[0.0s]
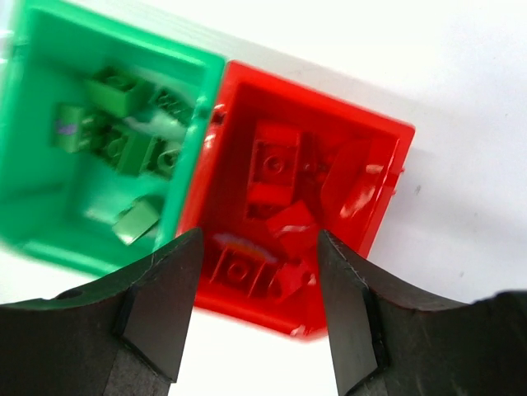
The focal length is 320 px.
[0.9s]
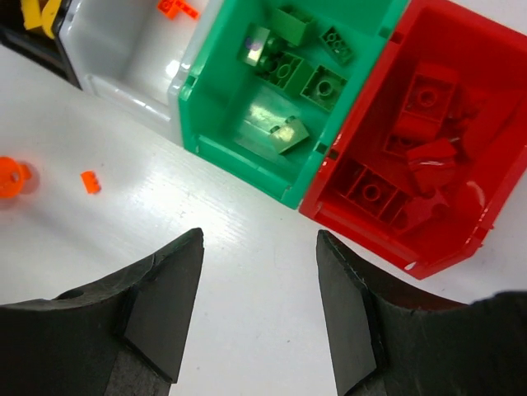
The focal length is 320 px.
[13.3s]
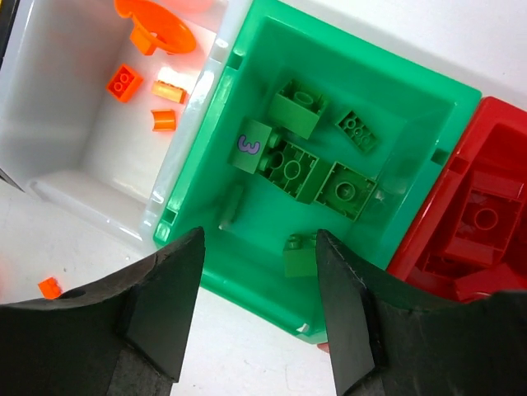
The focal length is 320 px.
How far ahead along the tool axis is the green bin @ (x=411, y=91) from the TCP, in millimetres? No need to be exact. 64mm ahead.
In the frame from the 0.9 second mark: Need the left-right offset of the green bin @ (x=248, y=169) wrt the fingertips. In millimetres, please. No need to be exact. 14mm to the left.
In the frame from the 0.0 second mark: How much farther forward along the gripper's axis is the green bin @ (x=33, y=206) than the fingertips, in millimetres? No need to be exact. 59mm or so.
